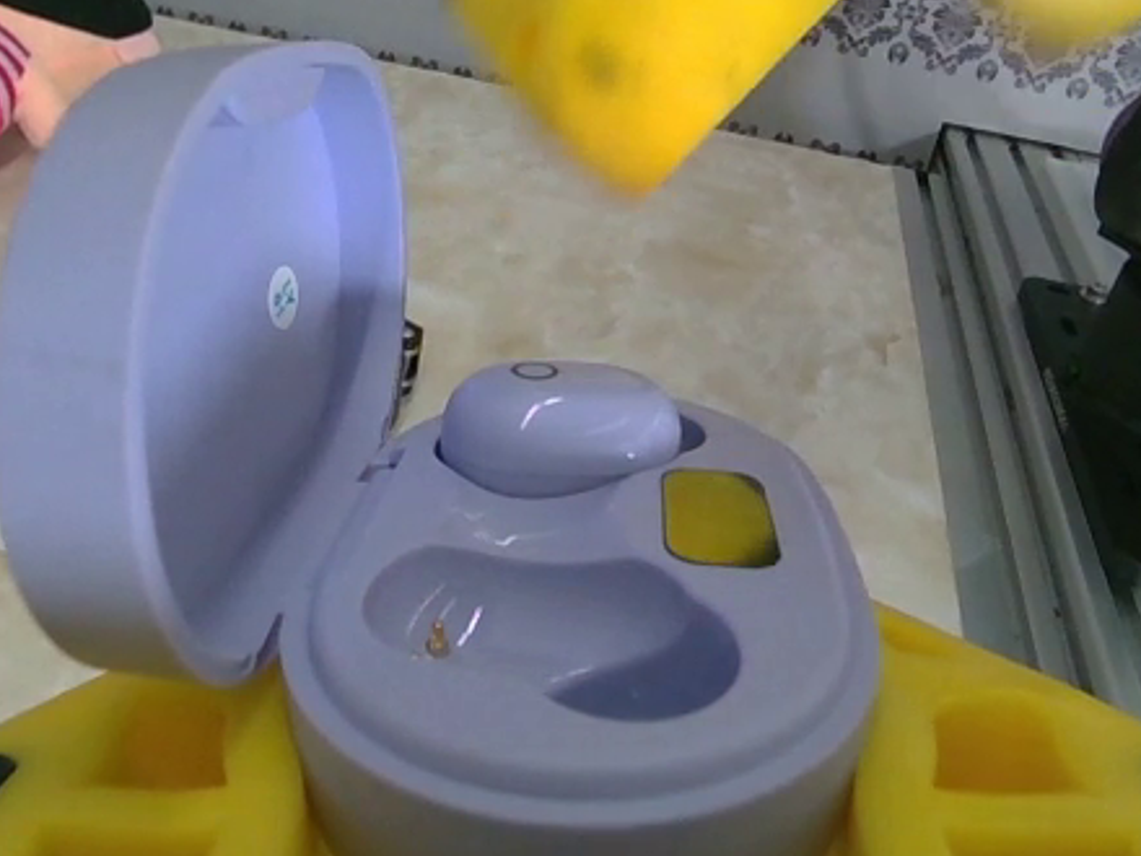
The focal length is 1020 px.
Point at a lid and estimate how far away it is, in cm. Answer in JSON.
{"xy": [200, 354], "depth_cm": 7.4}
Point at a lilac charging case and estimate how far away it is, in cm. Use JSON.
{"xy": [576, 652], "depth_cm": 7.1}
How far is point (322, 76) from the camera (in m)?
0.085
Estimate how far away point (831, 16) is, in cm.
67.7
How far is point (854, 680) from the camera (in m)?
0.062
